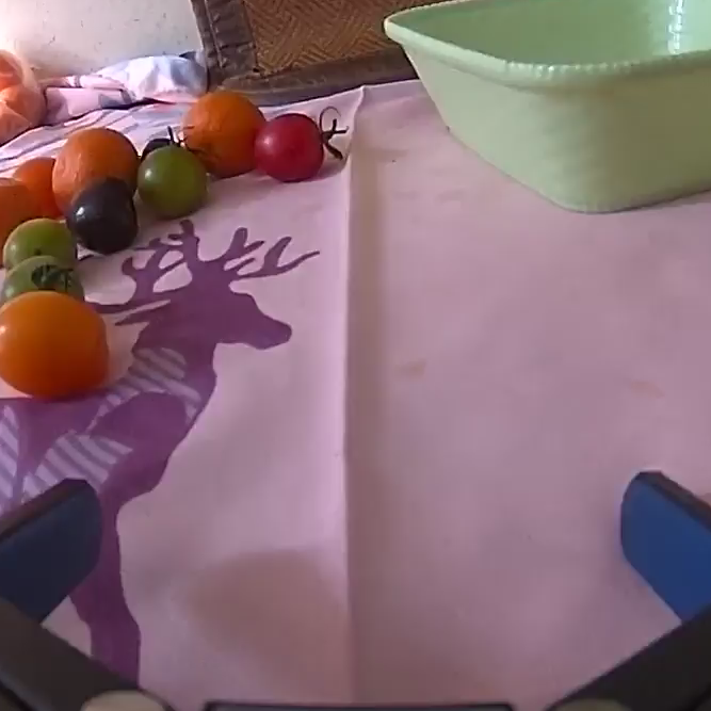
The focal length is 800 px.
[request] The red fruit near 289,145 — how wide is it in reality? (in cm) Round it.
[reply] 3 centimetres.
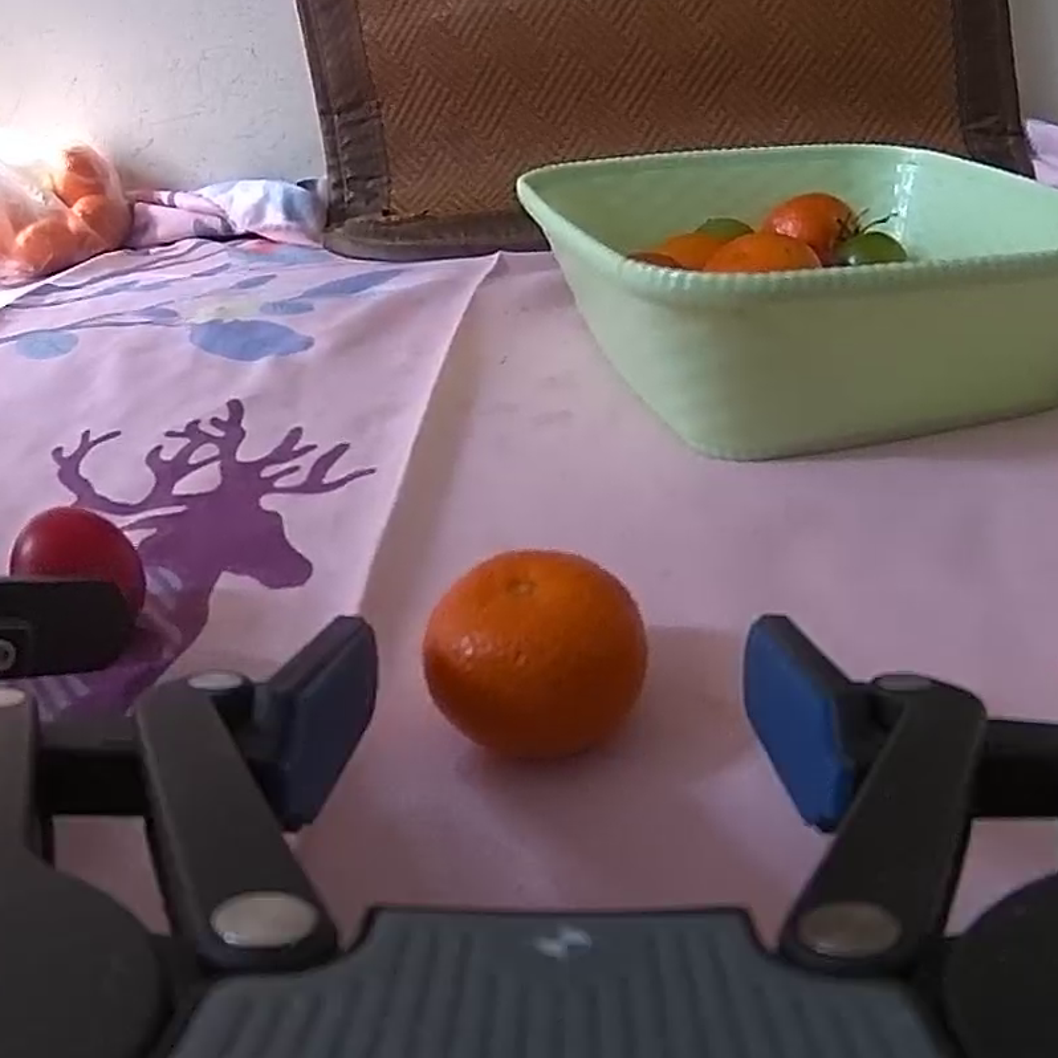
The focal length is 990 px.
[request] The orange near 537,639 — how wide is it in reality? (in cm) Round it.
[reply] 4 centimetres.
